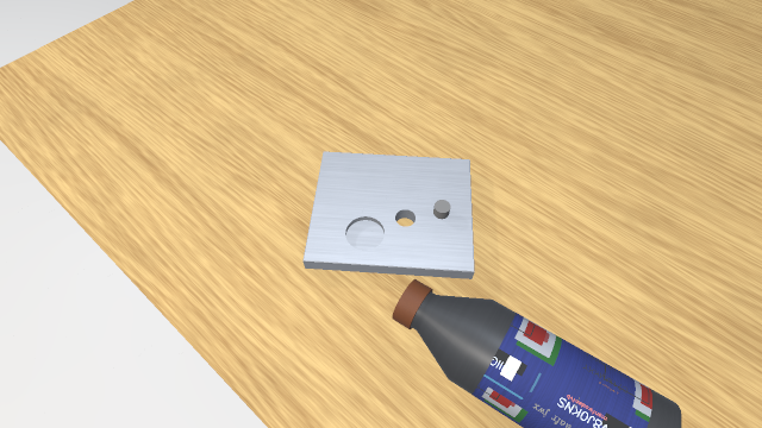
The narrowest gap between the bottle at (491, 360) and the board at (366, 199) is 2 cm.
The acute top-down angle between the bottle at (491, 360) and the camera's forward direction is 56°.
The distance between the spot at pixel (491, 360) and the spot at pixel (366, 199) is 16 cm.
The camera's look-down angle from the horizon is 57°.
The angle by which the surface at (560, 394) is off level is 22°.
